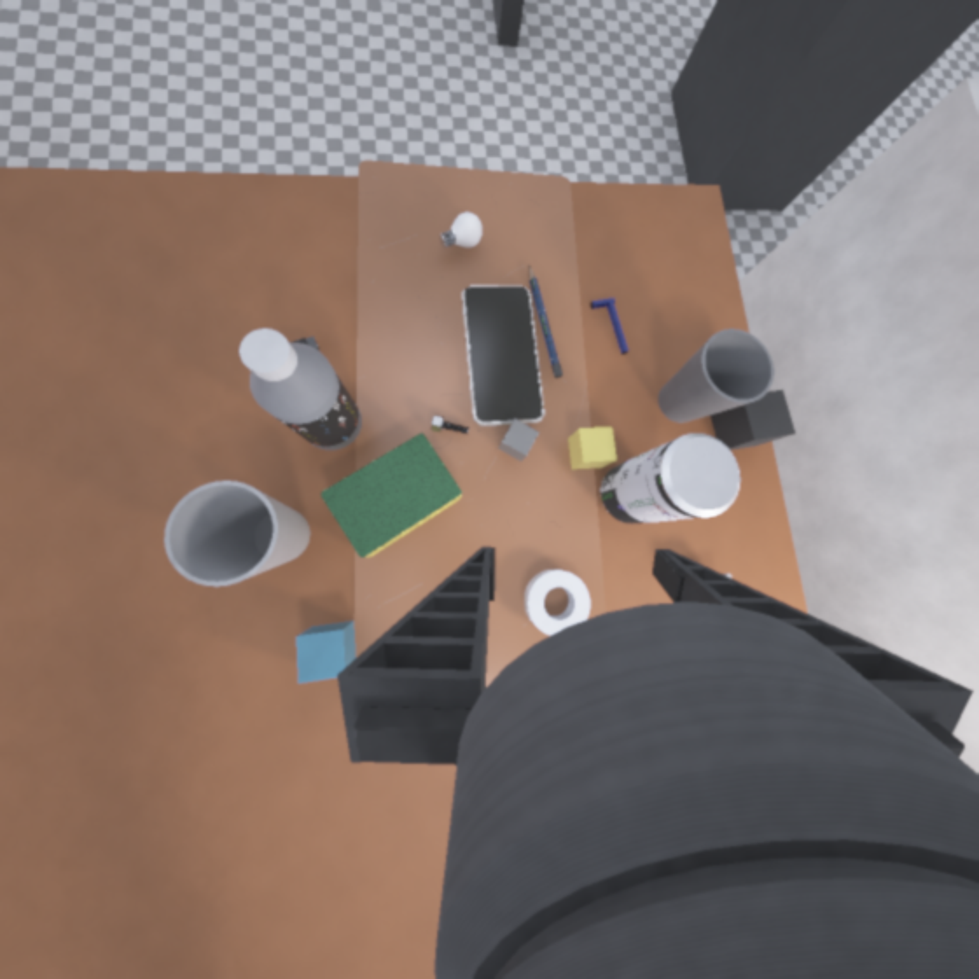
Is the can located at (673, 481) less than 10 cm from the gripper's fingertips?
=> Nope.
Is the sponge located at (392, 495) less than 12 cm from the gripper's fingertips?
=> Nope.
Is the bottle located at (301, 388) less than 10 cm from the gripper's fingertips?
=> Nope.
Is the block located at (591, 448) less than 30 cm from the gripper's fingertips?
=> Yep.
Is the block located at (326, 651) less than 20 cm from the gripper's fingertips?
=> Nope.
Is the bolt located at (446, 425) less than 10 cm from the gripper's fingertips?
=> Nope.
